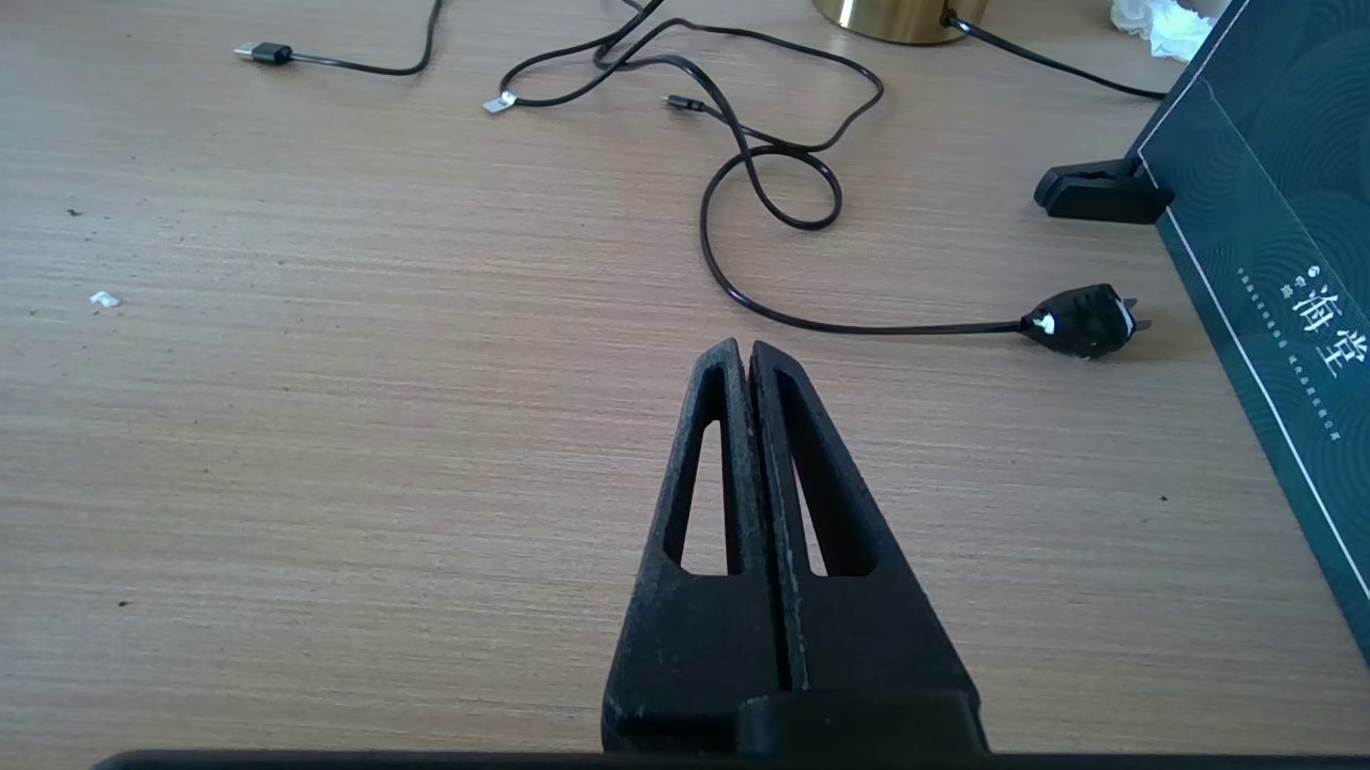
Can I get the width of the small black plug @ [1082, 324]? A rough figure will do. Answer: About 3 centimetres across.
